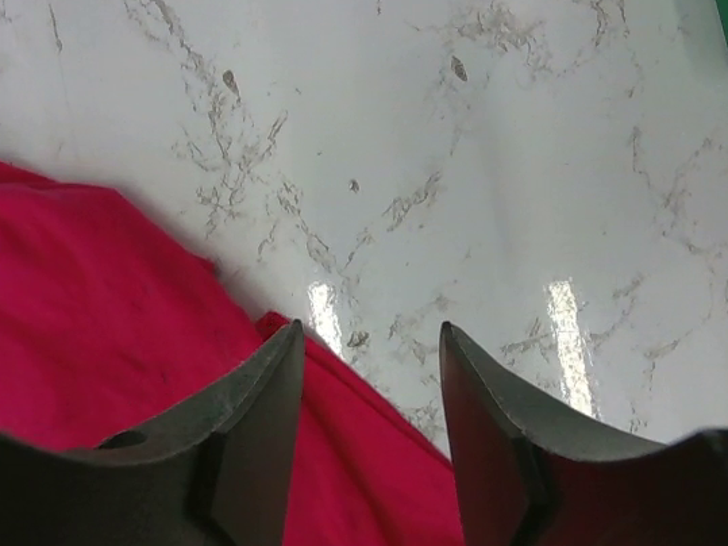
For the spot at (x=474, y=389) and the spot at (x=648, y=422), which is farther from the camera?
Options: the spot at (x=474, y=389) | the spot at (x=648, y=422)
the spot at (x=648, y=422)
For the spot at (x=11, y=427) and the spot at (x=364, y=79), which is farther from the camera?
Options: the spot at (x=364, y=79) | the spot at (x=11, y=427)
the spot at (x=11, y=427)
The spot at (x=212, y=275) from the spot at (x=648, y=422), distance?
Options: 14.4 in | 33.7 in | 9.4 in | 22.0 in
9.4 in
